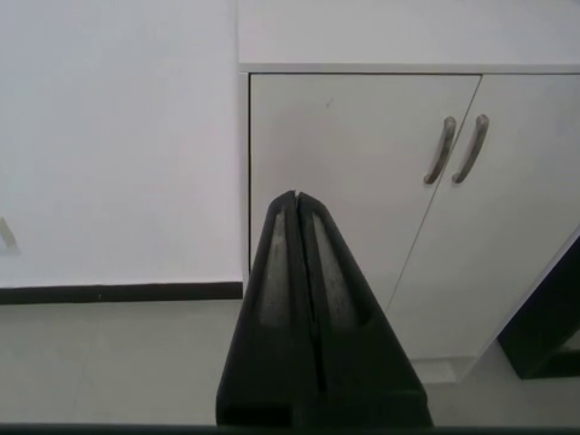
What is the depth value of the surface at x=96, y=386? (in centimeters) The surface at x=96, y=386 sits about 82.5 cm away.
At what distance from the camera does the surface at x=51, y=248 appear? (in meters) Close to 0.836 m.
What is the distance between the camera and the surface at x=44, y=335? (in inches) About 35.2 in from the camera.
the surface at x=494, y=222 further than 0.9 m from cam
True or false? False.
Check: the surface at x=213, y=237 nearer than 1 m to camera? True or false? True.
